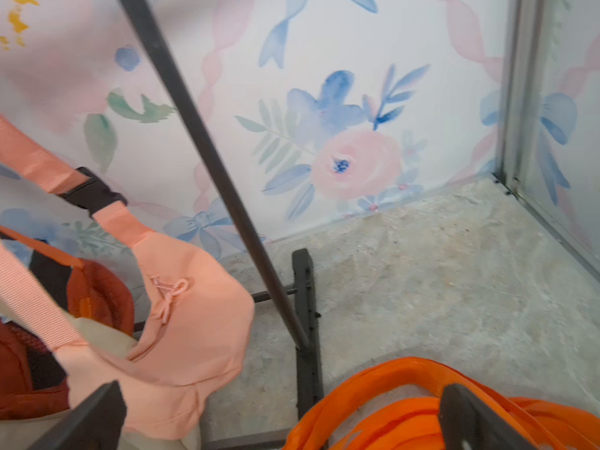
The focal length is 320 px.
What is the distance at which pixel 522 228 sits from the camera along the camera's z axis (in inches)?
18.04

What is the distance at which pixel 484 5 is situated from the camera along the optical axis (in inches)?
16.12

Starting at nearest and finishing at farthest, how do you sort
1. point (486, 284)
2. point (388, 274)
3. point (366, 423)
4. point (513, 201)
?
point (366, 423) → point (486, 284) → point (388, 274) → point (513, 201)

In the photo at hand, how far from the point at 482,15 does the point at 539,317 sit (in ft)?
1.152

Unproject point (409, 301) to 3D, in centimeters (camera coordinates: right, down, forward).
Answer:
(14.3, 9.3, 43.2)

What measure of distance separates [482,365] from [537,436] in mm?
84

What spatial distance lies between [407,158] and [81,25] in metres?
0.481

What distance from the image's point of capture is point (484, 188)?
0.520m

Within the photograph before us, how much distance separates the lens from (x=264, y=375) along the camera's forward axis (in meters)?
0.421

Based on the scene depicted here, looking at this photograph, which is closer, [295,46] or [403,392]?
[403,392]

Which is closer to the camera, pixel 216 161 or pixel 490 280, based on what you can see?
pixel 216 161

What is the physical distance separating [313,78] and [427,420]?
1.280 feet

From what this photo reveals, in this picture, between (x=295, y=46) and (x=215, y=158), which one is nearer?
(x=215, y=158)

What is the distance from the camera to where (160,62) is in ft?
0.609

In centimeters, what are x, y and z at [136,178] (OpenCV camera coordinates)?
(-26.0, -6.8, 49.8)

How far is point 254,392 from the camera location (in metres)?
0.409

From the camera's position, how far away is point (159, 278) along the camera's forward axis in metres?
0.411

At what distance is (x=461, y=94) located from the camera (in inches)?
18.78

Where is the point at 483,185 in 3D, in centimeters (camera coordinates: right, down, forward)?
(29.1, -5.9, 52.5)

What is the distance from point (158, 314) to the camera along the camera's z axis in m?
0.404

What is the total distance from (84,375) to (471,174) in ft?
1.934

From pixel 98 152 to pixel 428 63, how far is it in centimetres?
48.8

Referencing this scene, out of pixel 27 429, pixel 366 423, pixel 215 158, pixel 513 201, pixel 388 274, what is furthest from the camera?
pixel 513 201
